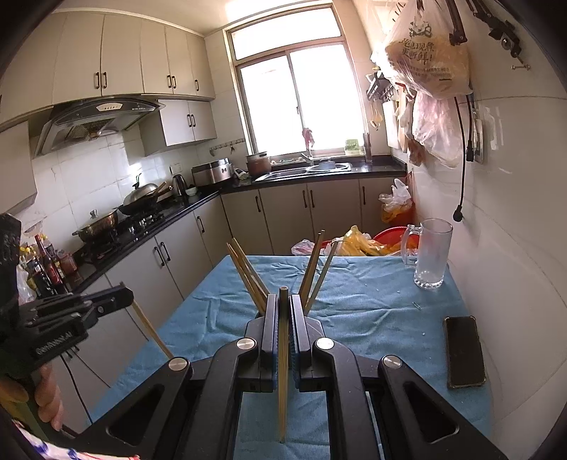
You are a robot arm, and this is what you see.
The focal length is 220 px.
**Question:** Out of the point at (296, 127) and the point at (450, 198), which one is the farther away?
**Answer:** The point at (296, 127) is further.

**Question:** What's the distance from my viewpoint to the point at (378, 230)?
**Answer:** Close to 146.5 centimetres.

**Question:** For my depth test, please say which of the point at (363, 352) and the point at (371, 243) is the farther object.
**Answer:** The point at (371, 243) is deeper.

